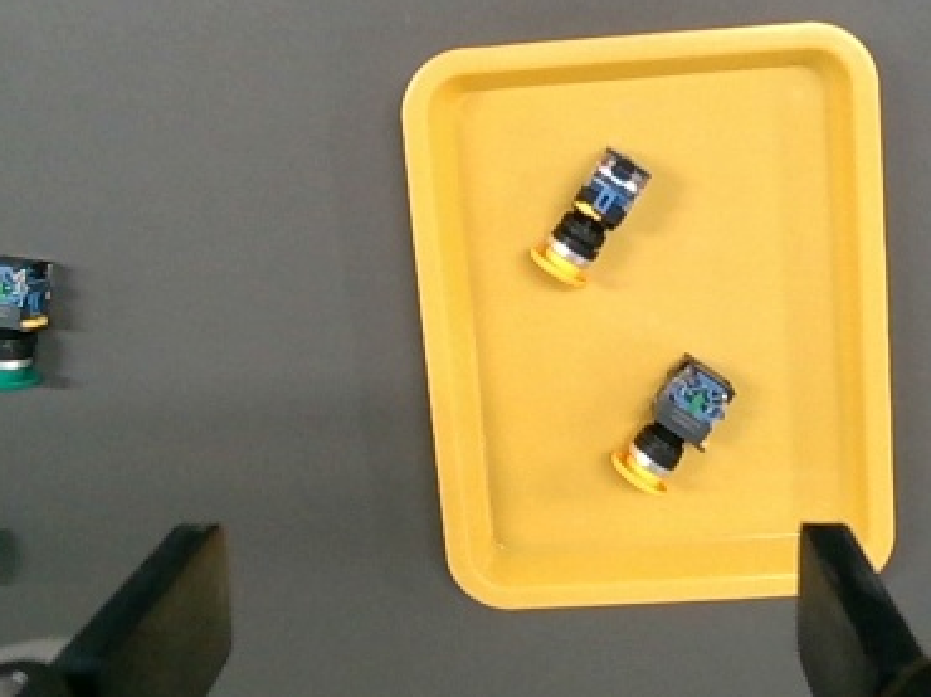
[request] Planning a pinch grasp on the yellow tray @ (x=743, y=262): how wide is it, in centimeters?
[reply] Just about 26.6 cm.
